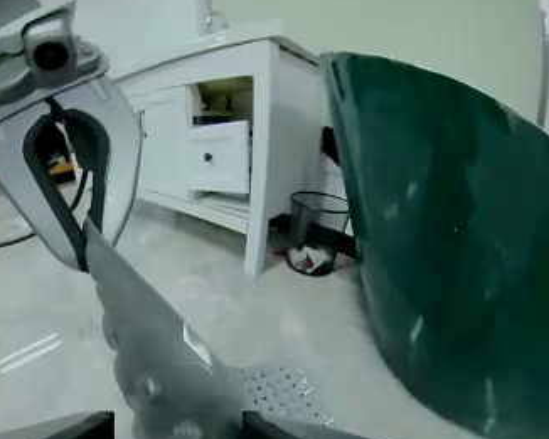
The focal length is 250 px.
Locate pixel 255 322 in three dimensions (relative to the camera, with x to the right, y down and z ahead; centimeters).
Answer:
(-4.4, 29.2, 70.7)

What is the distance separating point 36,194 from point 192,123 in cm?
91.0

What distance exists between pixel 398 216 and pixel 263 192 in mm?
426

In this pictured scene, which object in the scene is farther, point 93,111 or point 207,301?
point 207,301

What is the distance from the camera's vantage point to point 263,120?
2.513 ft

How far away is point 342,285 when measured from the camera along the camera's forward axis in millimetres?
976

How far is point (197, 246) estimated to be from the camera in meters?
1.097

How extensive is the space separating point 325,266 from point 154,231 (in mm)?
832

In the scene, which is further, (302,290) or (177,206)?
(177,206)

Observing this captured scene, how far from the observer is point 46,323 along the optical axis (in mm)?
497

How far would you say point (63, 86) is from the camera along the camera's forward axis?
0.359 feet

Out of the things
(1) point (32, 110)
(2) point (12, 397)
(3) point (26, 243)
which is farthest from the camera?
(3) point (26, 243)

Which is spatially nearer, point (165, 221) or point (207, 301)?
point (207, 301)

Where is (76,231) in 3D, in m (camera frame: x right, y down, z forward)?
(-0.101, 0.001, 0.107)

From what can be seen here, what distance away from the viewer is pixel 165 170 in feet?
3.426

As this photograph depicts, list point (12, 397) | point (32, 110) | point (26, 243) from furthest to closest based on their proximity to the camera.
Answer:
1. point (26, 243)
2. point (12, 397)
3. point (32, 110)

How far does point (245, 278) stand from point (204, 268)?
0.164m

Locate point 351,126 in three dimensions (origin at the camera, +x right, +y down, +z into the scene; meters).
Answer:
(0.153, -0.180, 0.534)

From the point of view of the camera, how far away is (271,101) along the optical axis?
0.752m

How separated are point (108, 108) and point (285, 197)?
89.6 centimetres

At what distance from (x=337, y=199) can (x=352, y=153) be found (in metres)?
0.539

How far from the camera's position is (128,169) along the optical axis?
0.127 metres

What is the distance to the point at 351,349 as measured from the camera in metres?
0.672
